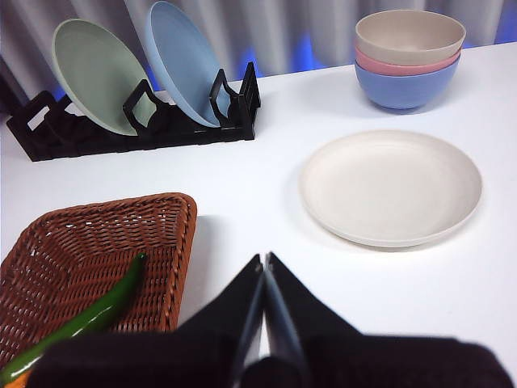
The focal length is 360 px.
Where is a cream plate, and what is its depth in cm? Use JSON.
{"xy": [392, 186], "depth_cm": 43.7}
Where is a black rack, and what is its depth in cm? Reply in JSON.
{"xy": [138, 121], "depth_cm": 61.3}
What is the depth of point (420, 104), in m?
0.536
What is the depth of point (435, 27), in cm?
53.9
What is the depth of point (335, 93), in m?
0.645
